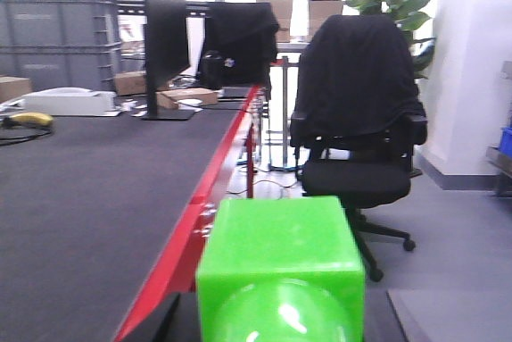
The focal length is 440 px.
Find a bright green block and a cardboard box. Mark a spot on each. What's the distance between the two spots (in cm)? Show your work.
Bright green block: at (280, 277), depth ≈ 8.7 cm
Cardboard box: at (22, 84), depth ≈ 187.9 cm
Offset across the image ≈ 117.9 cm
Depth offset = 187.9 − 8.7 = 179.2 cm
Total distance = √(offset across the image² + depth offset²) = √(117.9² + 179.2²) = 214.5 cm
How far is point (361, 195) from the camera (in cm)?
189.1
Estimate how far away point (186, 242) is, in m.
0.684
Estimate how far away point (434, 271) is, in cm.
207.9
